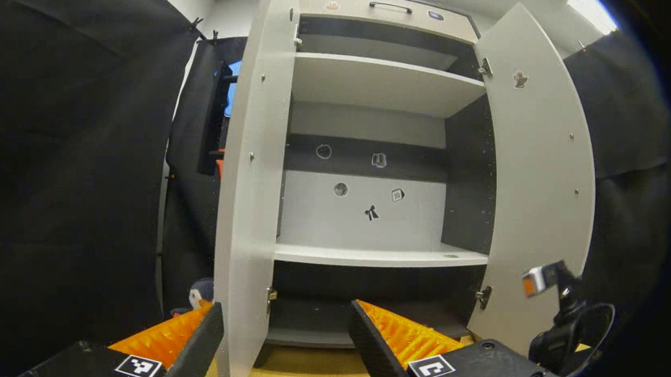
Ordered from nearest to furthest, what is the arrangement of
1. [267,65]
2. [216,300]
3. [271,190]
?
[216,300] < [267,65] < [271,190]

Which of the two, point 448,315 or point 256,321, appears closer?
point 256,321

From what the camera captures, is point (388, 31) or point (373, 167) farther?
point (373, 167)

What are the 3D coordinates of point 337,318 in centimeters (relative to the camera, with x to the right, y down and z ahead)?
(1.7, 32.8, 51.3)

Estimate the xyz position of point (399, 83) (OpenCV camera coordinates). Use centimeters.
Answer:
(16.5, -28.6, 57.3)

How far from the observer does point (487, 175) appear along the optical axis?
0.53 meters

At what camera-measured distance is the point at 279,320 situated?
0.47 meters

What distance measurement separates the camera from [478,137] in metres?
0.57

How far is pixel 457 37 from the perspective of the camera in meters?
0.50

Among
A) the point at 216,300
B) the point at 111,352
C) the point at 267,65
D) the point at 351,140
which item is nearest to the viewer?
the point at 111,352

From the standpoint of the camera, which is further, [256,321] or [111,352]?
[256,321]

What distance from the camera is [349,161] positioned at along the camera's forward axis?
0.75 m

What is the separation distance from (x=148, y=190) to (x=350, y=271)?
759mm

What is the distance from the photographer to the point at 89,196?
1.604ft

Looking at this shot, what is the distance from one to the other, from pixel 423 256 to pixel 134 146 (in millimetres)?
933

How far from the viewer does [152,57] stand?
0.69 m

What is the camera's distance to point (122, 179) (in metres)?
0.62

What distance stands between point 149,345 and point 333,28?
71.6 centimetres

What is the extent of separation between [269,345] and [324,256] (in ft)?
0.82

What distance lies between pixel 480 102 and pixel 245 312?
680 millimetres

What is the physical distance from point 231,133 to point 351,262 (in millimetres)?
328

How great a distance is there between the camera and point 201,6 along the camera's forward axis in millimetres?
1489

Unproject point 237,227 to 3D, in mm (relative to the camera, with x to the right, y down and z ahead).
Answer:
(-80, 37, 200)
